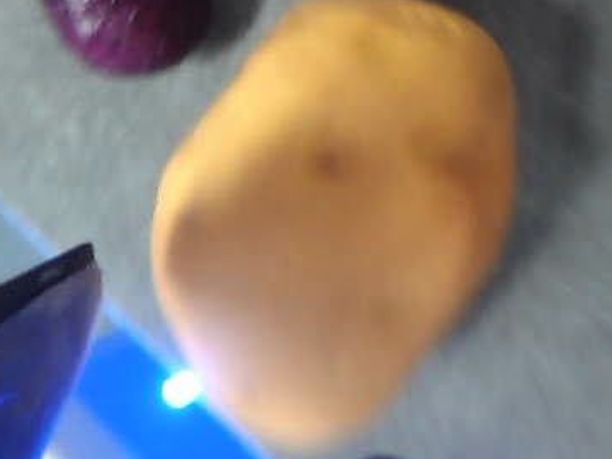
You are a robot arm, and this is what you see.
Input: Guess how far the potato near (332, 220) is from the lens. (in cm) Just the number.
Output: 13.0
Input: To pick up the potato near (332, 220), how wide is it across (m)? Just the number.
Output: 0.060
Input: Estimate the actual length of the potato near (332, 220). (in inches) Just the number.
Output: 3.3
